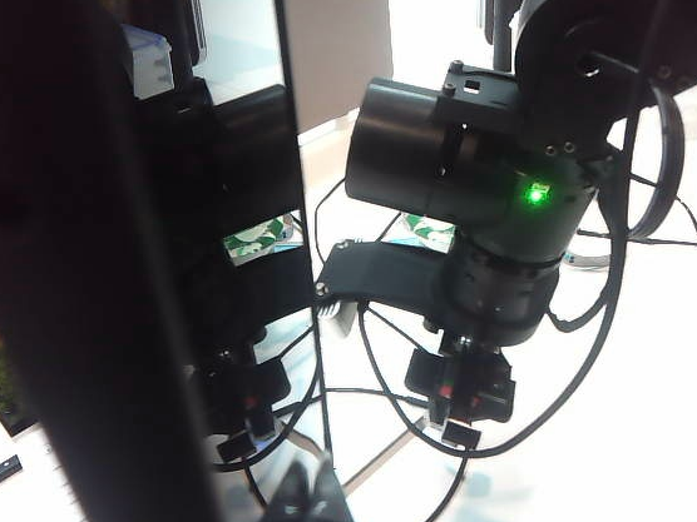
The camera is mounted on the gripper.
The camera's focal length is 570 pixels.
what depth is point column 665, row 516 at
345 mm
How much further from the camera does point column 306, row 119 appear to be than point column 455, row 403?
466 mm
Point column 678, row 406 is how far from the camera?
403 mm
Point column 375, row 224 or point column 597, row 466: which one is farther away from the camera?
point column 375, row 224
